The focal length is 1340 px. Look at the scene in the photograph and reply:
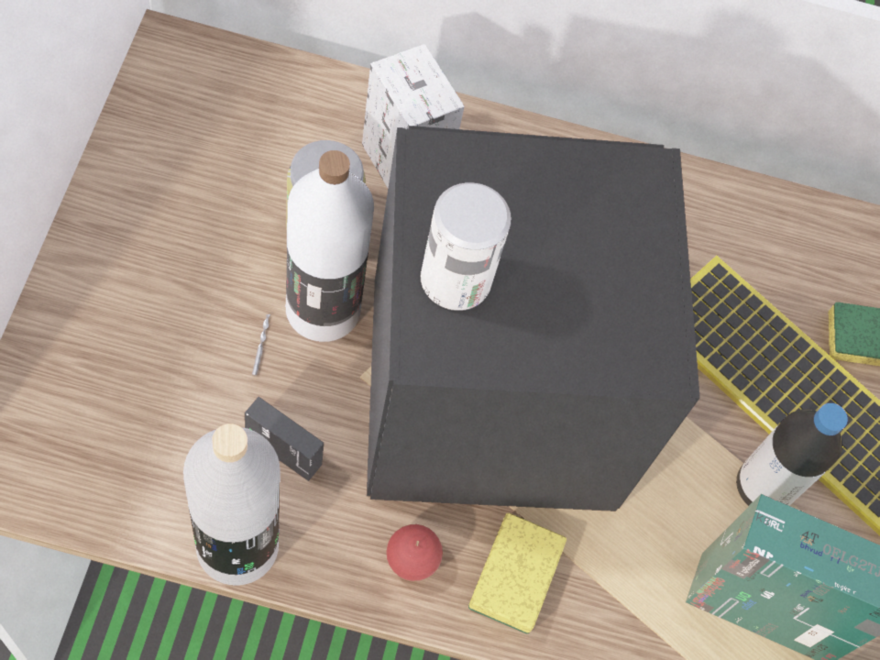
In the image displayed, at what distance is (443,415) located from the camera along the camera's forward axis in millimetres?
1261

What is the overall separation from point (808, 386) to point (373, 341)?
51.7cm

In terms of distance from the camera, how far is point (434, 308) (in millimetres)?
1235

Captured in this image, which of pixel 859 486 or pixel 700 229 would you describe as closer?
pixel 859 486

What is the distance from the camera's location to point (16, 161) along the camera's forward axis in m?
1.417

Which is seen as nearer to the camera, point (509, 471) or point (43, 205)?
point (509, 471)

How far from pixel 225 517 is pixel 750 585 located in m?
0.534

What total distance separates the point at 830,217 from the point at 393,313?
74.3cm

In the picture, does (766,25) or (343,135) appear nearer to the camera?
(766,25)

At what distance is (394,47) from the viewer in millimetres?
1765

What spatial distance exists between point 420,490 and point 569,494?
162 mm

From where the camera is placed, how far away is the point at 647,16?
5.255ft

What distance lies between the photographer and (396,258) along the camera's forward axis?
125.4 cm

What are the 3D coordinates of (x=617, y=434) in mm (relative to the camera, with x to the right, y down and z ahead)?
(171, 101, 1297)

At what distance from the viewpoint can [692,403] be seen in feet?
4.031

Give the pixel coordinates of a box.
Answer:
(286, 438)

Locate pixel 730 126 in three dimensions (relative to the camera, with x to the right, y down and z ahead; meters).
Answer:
(0.377, -0.265, 1.742)

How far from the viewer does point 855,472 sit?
1546mm
